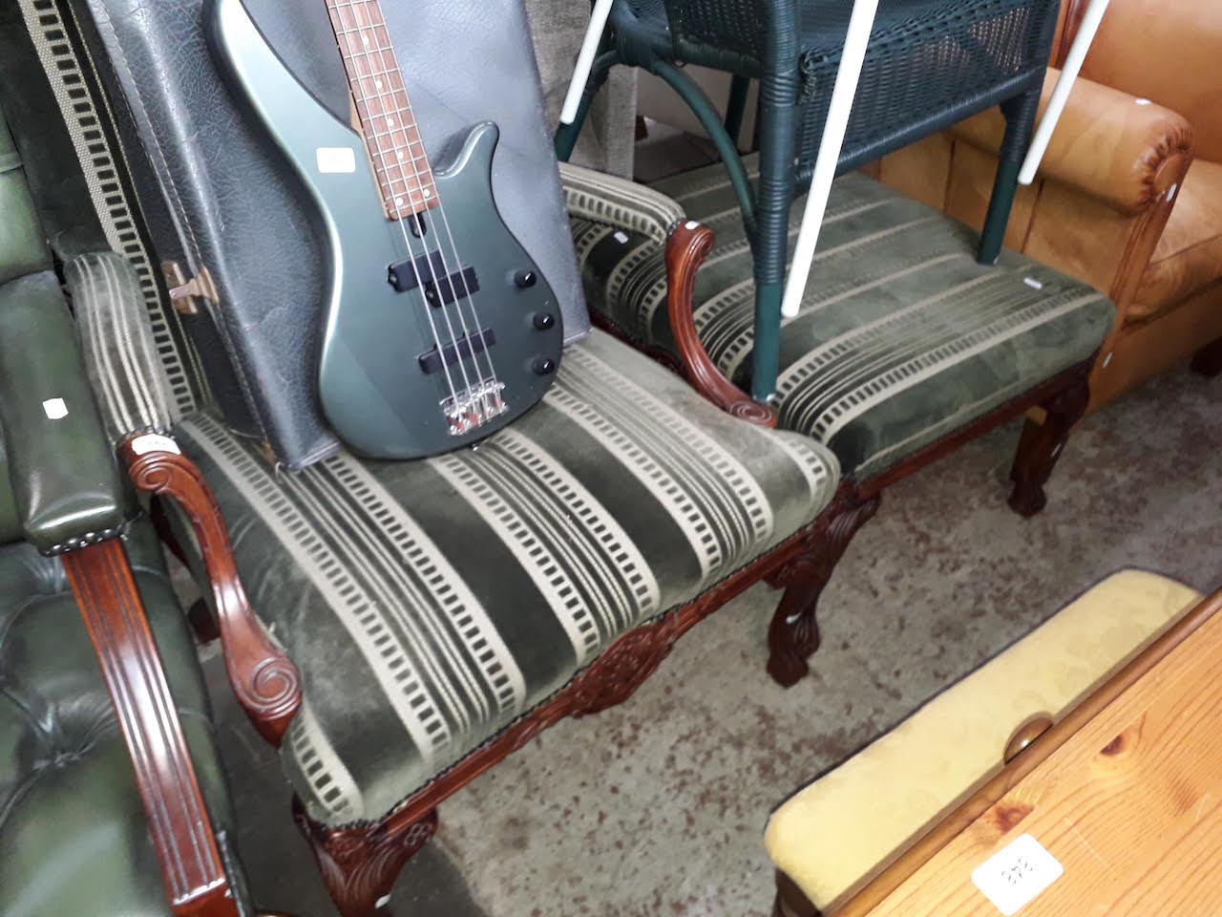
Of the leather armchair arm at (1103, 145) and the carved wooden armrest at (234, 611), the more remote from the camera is the leather armchair arm.
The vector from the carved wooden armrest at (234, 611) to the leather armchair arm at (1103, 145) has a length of 130.0 centimeters.
